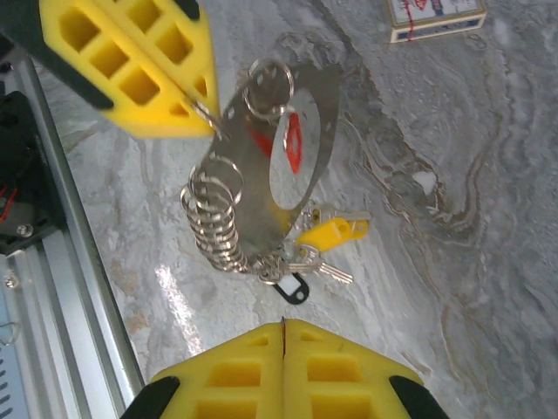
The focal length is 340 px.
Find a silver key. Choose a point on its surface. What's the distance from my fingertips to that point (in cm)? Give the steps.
Where the fingertips would meet: pixel (284, 338), depth ≈ 9.3 cm
Silver key: pixel (310, 255), depth ≈ 28.1 cm
Ahead = object depth − fingertip depth = 28.1 − 9.3 = 18.8 cm
Right of the fingertips ≈ 2.4 cm
Down from the fingertips ≈ 0.2 cm
Straight-line distance = √(ahead² + right² + down²) = √(18.8² + 2.4² + 0.2²) = 19.0 cm
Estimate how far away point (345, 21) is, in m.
0.368
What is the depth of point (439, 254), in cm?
27.3
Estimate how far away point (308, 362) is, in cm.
7.1
